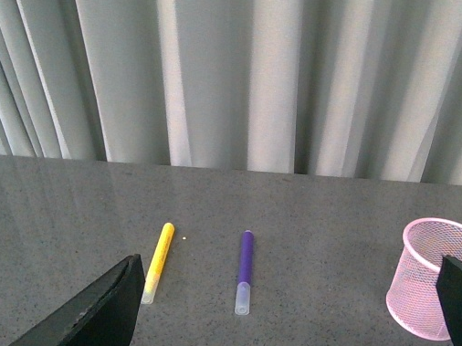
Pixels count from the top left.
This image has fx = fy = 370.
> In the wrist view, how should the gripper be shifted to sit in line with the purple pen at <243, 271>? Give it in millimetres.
About 21mm to the left and 234mm down.
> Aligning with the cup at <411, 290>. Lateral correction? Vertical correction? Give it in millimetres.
151mm to the right and 200mm down, then it's aligned.
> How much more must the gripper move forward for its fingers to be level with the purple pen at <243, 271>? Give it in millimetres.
Still 259mm.
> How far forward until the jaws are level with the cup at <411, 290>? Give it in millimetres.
191mm.
